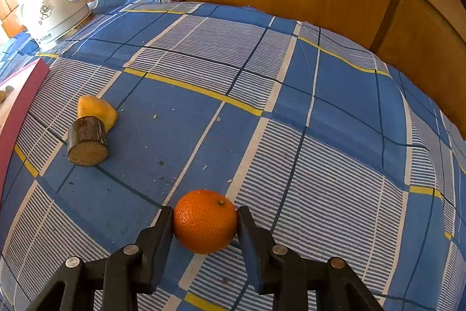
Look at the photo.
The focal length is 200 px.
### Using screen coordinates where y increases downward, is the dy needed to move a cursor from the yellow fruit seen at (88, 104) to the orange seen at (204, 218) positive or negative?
positive

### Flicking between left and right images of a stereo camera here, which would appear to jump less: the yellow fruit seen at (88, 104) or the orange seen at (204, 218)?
the yellow fruit

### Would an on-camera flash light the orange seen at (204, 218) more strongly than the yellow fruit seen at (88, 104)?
yes

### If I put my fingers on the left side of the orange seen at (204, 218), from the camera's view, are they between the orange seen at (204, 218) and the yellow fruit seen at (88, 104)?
yes

